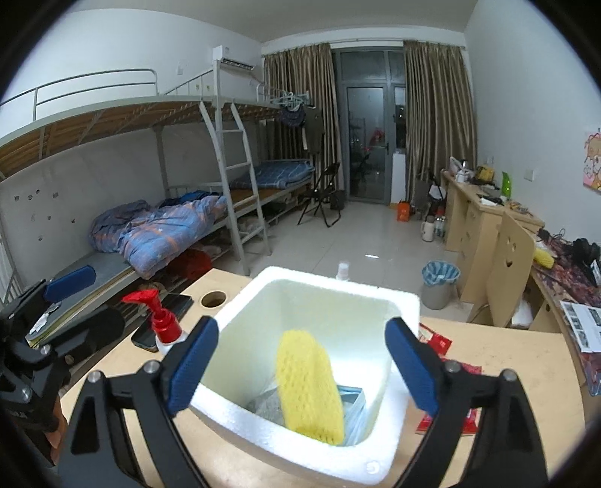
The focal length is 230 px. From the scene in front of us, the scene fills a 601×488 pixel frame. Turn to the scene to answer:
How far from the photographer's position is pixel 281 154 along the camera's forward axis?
3.628 metres

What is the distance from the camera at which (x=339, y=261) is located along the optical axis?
6.787 feet

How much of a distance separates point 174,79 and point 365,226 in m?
3.008

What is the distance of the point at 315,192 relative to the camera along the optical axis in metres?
2.830

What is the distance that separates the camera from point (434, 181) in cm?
233.4

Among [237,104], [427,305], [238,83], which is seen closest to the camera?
[427,305]

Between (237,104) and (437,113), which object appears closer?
(237,104)

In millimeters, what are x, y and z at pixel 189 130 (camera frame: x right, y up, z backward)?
(-1369, 1526, -2268)

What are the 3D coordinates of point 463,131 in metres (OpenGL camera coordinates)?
(2.280, 1.745, -2.276)

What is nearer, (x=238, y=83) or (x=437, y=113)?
(x=437, y=113)

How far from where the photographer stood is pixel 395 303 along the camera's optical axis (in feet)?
0.669

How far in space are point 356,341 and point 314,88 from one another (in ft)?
12.329

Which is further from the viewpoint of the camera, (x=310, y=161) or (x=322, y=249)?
(x=310, y=161)

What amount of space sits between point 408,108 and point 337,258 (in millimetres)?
2487

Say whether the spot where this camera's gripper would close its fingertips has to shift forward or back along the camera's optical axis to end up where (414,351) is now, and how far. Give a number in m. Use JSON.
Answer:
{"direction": "back", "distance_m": 0.050}

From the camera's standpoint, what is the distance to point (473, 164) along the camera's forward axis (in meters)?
2.381

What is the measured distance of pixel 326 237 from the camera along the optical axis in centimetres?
251.6

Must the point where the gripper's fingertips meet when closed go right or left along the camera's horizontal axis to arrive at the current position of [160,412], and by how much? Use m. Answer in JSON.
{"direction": "left", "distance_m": 0.043}

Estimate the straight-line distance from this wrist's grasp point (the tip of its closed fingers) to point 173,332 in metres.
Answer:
0.140

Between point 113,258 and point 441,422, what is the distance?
73.33 inches

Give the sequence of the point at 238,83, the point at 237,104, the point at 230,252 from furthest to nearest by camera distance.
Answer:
the point at 238,83 > the point at 230,252 > the point at 237,104

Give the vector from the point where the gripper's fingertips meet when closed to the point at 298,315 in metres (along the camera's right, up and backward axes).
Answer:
(-0.005, -0.034, -0.133)

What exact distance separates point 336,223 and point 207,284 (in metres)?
2.495

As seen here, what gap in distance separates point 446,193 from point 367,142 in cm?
154.3

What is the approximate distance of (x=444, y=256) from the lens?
2026 mm

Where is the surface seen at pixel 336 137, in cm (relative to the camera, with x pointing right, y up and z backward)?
(54.2, 181.0, -317.1)

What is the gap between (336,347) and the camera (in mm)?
258
